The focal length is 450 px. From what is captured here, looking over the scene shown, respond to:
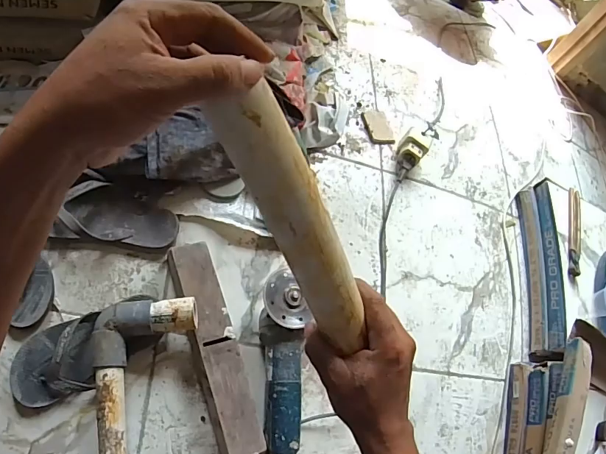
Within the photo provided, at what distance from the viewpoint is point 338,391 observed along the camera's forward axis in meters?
0.354

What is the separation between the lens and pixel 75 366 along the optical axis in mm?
594

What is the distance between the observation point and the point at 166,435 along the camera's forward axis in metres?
0.618

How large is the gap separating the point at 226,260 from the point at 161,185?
0.167 meters

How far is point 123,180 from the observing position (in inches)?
27.15

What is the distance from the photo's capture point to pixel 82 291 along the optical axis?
652 millimetres

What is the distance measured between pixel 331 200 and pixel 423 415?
448 millimetres

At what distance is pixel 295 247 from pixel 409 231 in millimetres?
673

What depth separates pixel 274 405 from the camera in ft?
2.111

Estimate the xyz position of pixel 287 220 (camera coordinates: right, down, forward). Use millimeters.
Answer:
(-9, -4, 285)

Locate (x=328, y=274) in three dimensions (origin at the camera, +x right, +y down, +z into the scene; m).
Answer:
(0.018, 0.033, 0.316)

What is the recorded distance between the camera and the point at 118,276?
0.684m

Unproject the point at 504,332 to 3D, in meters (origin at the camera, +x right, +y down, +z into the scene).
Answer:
(0.474, 0.215, 0.946)

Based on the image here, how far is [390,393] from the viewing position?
0.351 meters

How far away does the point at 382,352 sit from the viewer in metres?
0.343
